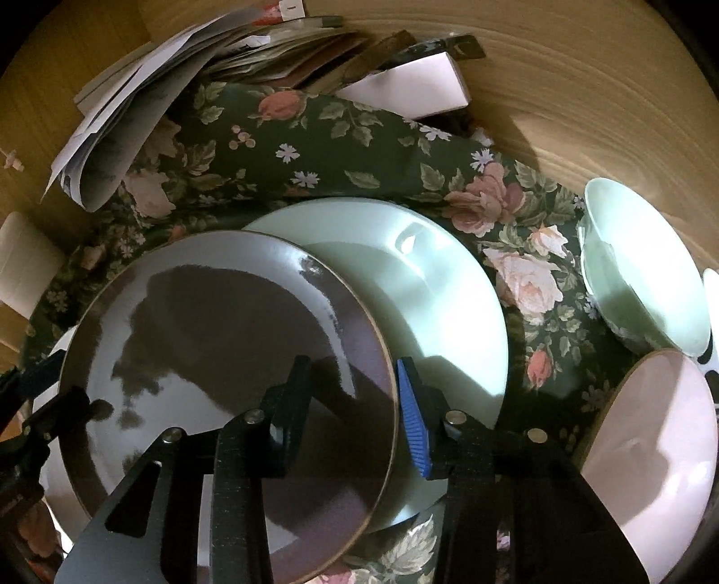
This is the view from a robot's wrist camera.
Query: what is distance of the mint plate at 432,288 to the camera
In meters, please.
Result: Estimated at 0.145 meters.
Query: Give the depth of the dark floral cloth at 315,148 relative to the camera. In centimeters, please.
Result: 12.3 centimeters from the camera.
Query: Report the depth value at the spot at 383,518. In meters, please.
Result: The depth is 0.087 meters.
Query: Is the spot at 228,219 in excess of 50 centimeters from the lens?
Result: No.
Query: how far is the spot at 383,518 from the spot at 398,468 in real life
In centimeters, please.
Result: Around 2.4 centimeters, point to point.
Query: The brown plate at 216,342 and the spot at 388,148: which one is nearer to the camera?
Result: The spot at 388,148 is closer to the camera.
